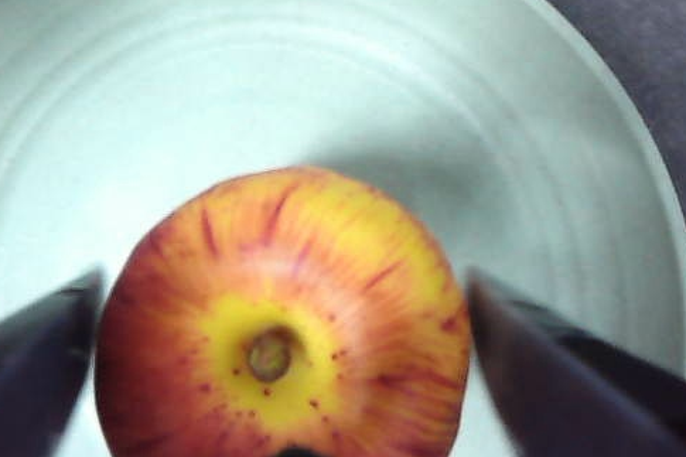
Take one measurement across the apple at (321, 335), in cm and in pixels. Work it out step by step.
Actual size ≈ 6.0 cm
Endpoints: (99, 335), (468, 335)
Size in pixels = 468 − 99 = 369 px
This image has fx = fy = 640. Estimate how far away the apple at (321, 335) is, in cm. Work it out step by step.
Distance = focal length × actual size / size in pixels = 640 × 6.0 / 369 = 10.4 cm
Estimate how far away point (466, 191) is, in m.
0.168
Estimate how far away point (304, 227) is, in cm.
10.2
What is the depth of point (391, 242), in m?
0.103
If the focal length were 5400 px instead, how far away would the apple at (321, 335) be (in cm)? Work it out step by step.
Distance = focal length × actual size / size in pixels = 5400 × 6.0 / 369 = 87.8 cm
